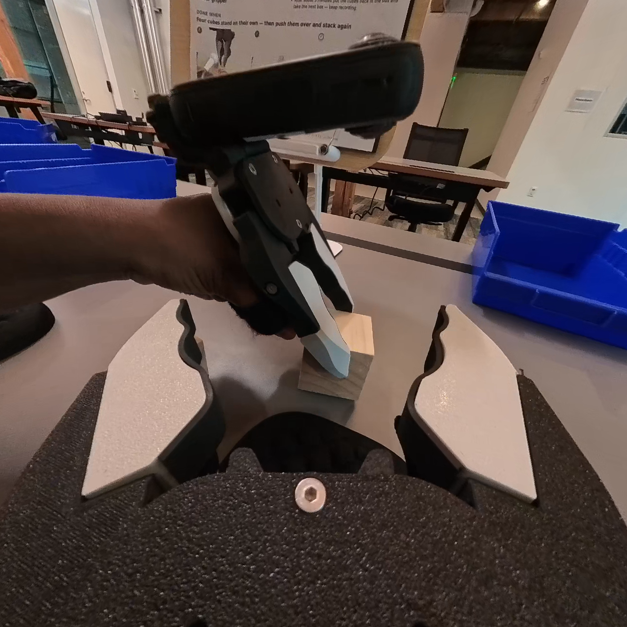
Find the depth of the wooden cube at column 356, row 369. (Unit: metres) No need to be exact. Number only.
Answer: 0.2
Between the spot at column 69, row 214 and the spot at column 491, row 120, what's closest to the camera?
Answer: spot at column 69, row 214
How far is it from the wooden cube at column 356, row 369 over to the spot at column 79, row 30 (metres)? No need to be exact. Number only.
Answer: 7.1
Of the spot at column 191, row 434 and the spot at column 560, row 126, which is a longer way from the camera?
Answer: spot at column 560, row 126
